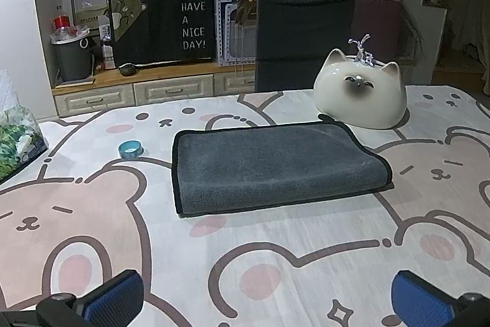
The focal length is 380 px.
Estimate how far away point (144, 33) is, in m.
2.002
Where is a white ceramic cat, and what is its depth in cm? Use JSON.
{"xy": [359, 91], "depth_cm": 63.0}
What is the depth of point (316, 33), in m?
1.320
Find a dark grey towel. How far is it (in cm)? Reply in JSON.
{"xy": [283, 164], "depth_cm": 54.8}
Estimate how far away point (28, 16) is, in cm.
162.8
